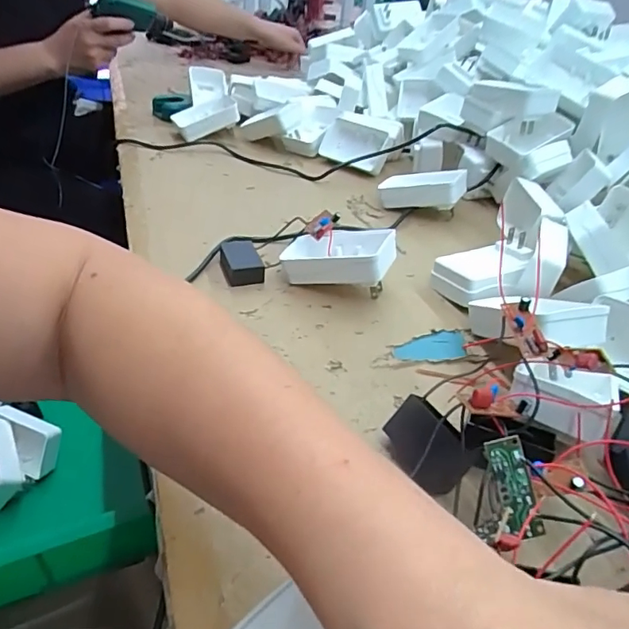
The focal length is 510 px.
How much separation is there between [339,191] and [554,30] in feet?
1.28

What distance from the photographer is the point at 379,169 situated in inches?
26.49

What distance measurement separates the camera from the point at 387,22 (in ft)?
2.83

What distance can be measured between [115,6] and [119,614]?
2.827 feet

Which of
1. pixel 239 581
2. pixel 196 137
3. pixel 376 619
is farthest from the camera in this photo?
pixel 196 137

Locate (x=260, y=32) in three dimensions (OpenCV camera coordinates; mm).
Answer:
(-121, -635, 1151)

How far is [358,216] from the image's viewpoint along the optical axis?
57.9 cm

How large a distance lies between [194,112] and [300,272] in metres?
0.45

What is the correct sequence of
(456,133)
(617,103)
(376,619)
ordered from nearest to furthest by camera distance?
(376,619) → (617,103) → (456,133)

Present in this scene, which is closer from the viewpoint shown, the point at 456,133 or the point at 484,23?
the point at 456,133

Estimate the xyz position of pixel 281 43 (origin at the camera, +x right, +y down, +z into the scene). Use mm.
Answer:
(-76, -629, 1184)

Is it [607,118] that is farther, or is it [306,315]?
[607,118]

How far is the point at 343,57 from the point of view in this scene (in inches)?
34.12

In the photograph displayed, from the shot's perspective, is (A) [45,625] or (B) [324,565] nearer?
(B) [324,565]

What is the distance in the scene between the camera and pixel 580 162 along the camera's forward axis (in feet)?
1.80

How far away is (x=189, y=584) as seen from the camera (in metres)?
0.23

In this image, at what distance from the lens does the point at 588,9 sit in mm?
709

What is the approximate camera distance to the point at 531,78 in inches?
24.28

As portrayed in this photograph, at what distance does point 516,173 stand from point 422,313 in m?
0.23

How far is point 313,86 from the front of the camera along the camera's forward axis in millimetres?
810

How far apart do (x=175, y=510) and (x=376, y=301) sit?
0.24m

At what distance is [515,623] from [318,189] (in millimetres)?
570

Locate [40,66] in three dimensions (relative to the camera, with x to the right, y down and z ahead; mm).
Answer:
(-448, -406, 835)
